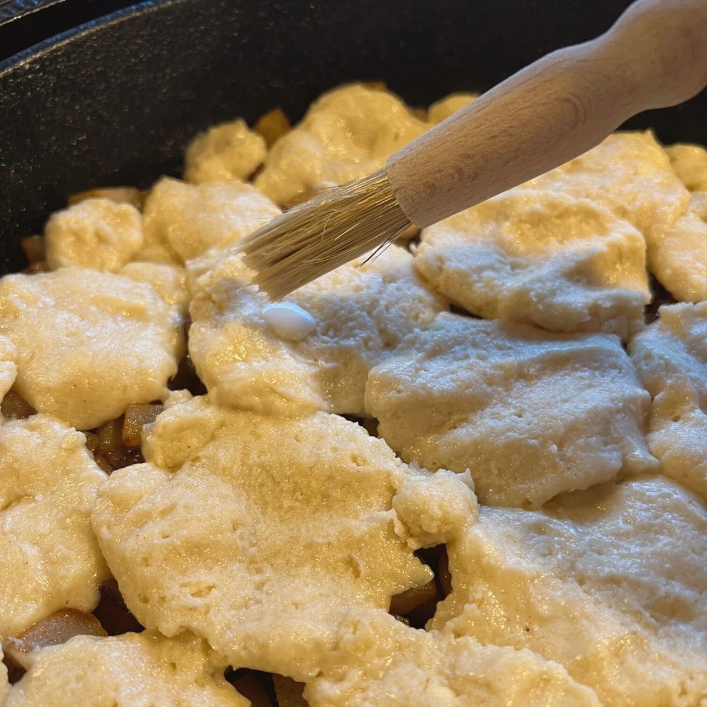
Operator: Can you estimate how far the surface at (275, 292) is from the unbrushed pale dough @ (259, 531)?
Robot: 5.6 centimetres.
Operator: What is the distance between the cream droplet on dough @ (288, 320) and the brush bristle @ (323, 234), measured point to point?
Robot: 2.5 centimetres.
Operator: How far does the brush bristle lie from the point of view of this shot?
Robot: 24.4 centimetres.
Operator: Tell me the distance between the camera and the unbrushed pale dough @ (259, 531).
Robot: 23.3 centimetres.
Operator: If I'm looking through this camera, how far away is the cream droplet on dough @ (288, 320)?
Robot: 25.9 centimetres.
Operator: Quick one: depth of the surface at (494, 386)?
Robot: 25.0 centimetres.
